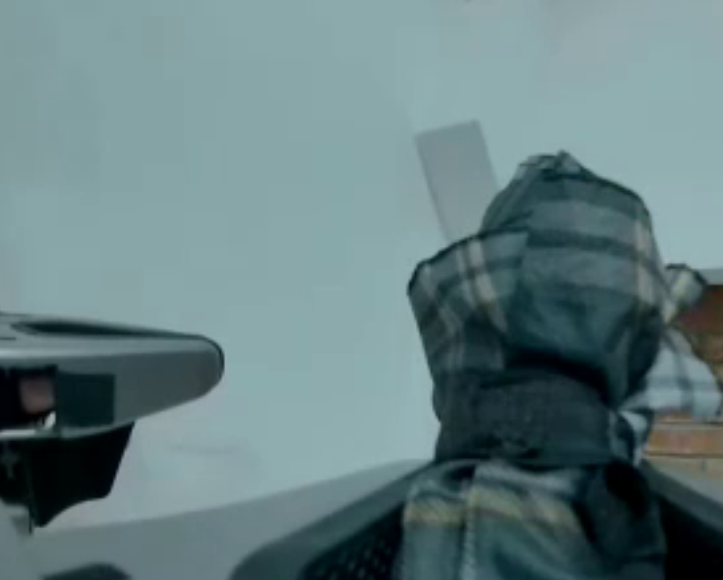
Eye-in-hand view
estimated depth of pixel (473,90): 675 mm
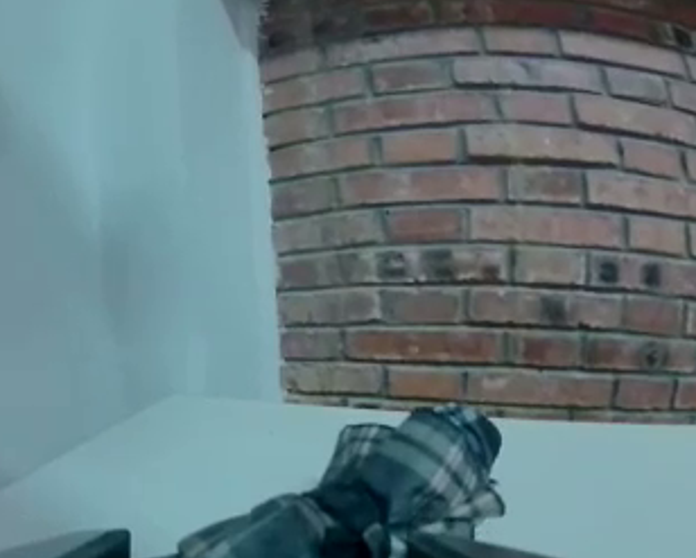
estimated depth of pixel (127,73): 378 mm
